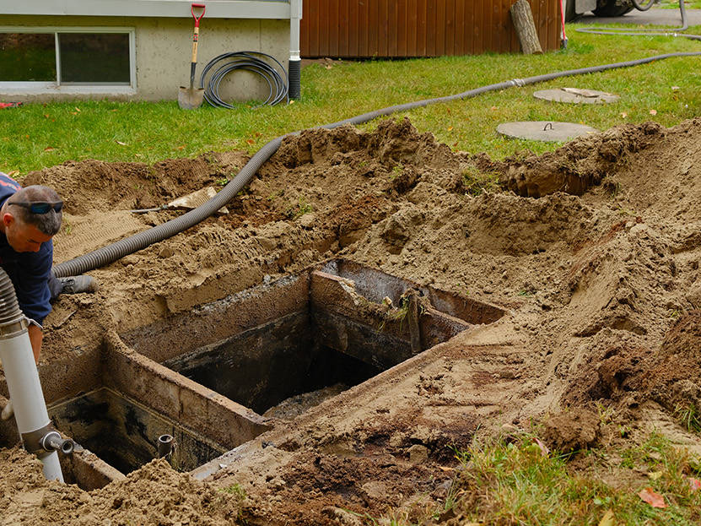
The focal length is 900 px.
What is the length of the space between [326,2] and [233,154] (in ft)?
26.1

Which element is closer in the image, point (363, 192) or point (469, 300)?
point (469, 300)

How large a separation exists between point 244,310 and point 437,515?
3319 mm

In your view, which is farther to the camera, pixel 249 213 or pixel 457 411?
pixel 249 213

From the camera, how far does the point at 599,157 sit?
23.2 feet

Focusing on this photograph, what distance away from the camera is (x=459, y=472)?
3.70m

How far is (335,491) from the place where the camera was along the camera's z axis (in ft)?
12.9

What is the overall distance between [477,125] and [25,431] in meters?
6.94

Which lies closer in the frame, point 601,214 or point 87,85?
point 601,214

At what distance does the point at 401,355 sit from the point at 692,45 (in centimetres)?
1273

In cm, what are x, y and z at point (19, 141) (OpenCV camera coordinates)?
(-331, -121, 892)

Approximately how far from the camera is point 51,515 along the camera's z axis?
12.0 feet

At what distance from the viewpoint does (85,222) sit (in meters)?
6.69

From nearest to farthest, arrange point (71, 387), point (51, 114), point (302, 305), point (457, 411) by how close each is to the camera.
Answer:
point (457, 411) < point (71, 387) < point (302, 305) < point (51, 114)

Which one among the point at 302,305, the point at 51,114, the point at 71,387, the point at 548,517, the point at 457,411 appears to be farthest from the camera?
the point at 51,114

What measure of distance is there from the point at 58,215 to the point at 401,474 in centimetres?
194

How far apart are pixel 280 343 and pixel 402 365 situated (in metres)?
1.84

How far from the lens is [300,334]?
22.5ft

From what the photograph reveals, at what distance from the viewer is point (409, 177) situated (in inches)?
292

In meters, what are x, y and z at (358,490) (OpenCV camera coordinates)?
(0.03, 1.00, 3.93)

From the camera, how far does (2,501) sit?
155 inches

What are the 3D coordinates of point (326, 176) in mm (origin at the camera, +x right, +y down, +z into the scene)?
(-211, -740, 7728)

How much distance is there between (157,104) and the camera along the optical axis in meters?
11.0
